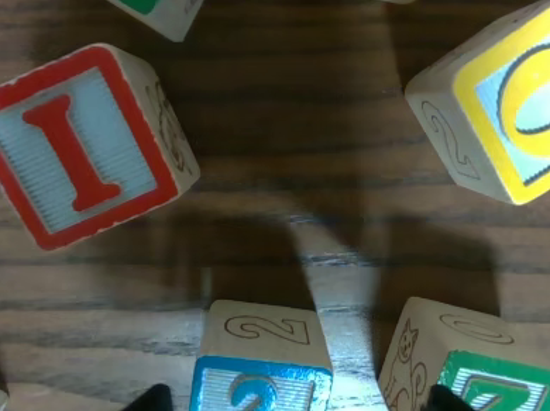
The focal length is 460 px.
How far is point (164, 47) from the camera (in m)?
0.105
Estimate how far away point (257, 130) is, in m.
0.112
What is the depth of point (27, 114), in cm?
7.9
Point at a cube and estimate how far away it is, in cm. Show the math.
Pixel: (75, 131)
Edge pixels: (45, 66), (116, 222)
Apparent size = sqrt((116 - 45)**2 + (222 - 66)**2) = 171 px
True size ~ 2.9 cm
Distance = focal length * true size / apparent size = 460 * 2.9 / 171 = 7.8 cm
